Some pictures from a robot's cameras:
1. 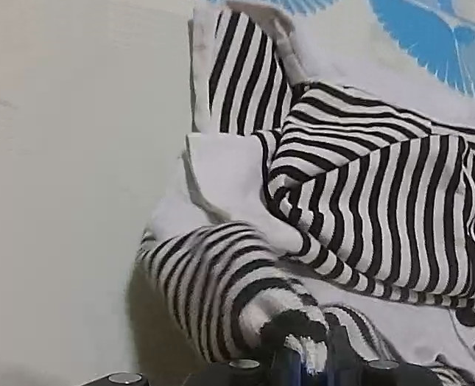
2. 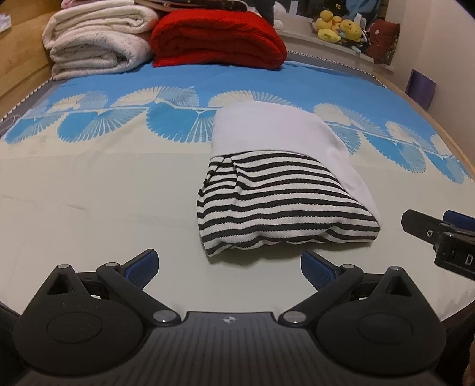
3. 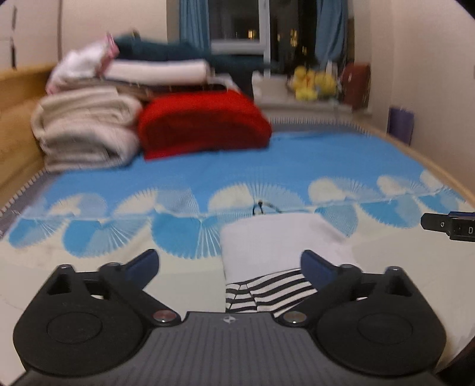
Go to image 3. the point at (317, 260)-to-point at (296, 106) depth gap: 1.23 m
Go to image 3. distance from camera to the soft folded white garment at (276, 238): 0.38 m
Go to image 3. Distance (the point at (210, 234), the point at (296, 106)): 1.19 m
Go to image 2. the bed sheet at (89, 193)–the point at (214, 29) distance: 0.76 m
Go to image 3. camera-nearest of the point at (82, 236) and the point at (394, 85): The point at (82, 236)
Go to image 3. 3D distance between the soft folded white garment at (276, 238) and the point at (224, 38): 2.10 m
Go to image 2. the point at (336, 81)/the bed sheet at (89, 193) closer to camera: The bed sheet at (89, 193)
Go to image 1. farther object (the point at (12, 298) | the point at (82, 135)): The point at (82, 135)
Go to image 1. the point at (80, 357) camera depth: 0.30 m
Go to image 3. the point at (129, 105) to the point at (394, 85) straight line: 1.75 m
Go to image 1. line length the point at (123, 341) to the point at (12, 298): 0.07 m
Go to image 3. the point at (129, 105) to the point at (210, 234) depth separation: 0.30 m
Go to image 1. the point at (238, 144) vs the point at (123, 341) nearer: The point at (123, 341)
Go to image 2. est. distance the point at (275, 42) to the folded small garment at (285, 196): 0.81 m
